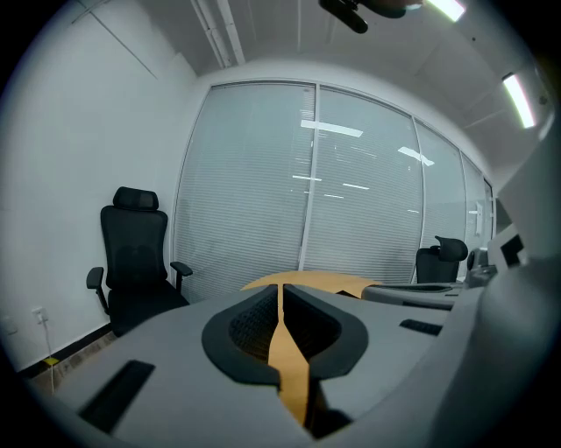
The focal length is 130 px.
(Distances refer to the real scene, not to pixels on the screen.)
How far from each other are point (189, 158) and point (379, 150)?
1.588 metres

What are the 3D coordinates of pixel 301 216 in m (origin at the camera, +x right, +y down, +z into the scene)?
(0.149, -0.041, 0.899)

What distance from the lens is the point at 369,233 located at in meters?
0.875

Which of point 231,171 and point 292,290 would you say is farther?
point 231,171

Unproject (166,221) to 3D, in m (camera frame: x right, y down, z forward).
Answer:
(-0.900, -0.006, 0.864)

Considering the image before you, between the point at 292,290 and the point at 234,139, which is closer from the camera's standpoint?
the point at 292,290

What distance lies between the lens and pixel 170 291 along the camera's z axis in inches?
27.61

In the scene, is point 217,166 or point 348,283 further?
point 217,166

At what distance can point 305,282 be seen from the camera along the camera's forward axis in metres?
0.673

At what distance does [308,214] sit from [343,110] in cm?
97.5

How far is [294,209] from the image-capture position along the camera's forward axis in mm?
900

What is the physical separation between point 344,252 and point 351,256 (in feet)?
0.205

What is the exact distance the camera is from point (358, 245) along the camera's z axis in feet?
2.889

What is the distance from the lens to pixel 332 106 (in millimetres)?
873

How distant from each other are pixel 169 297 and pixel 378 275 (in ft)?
4.979

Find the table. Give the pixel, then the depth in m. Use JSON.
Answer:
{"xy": [306, 281], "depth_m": 0.687}

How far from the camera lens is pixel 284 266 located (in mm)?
909

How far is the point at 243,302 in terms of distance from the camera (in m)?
0.076
